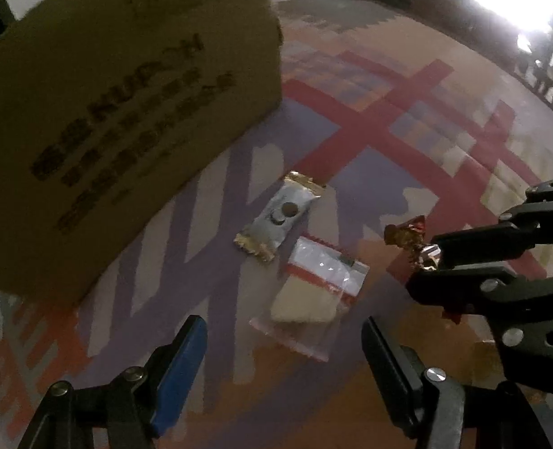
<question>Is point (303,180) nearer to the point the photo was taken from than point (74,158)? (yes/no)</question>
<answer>no</answer>
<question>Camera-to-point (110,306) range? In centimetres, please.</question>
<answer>It's 15.2 cm away.</answer>
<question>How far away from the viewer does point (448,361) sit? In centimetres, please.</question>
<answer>11.9 cm from the camera.</answer>
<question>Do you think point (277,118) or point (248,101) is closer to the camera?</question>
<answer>I'd say point (248,101).</answer>
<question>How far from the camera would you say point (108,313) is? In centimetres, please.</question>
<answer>I'd say 15.0 cm.</answer>
